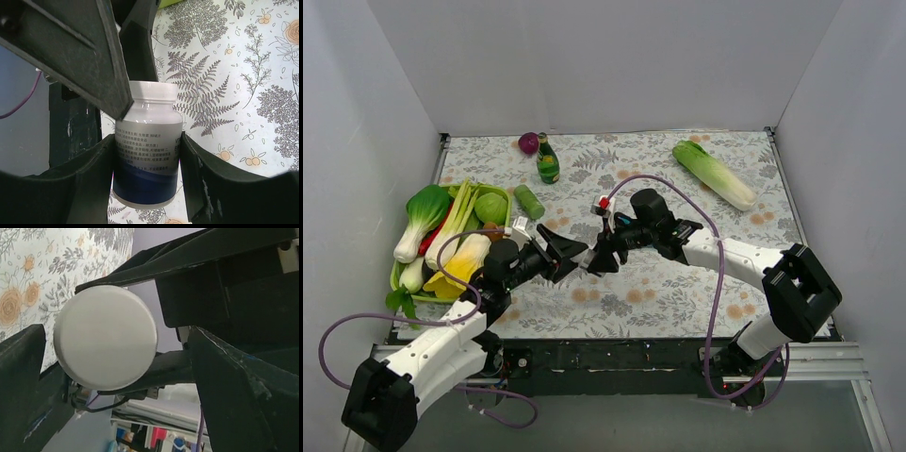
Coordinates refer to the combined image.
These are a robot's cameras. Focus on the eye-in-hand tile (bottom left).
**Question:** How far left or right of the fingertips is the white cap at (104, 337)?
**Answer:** Something like 0.4 cm left.

